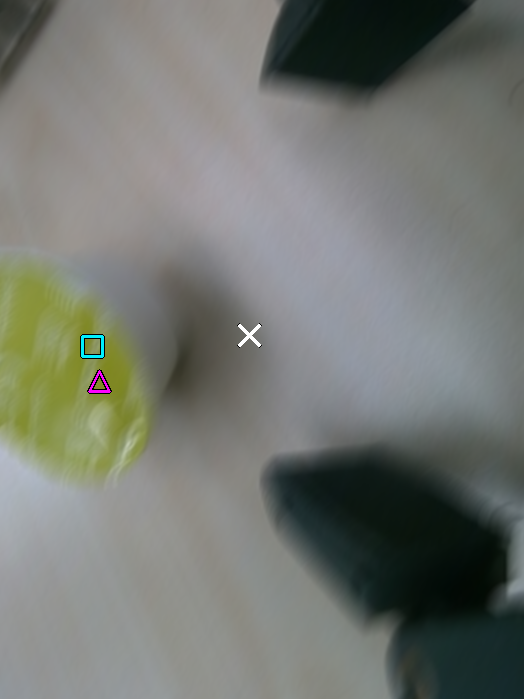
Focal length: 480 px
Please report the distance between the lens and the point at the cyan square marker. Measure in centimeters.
10 centimeters.
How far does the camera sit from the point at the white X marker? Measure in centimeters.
12 centimeters.
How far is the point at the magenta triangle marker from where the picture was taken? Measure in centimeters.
10 centimeters.
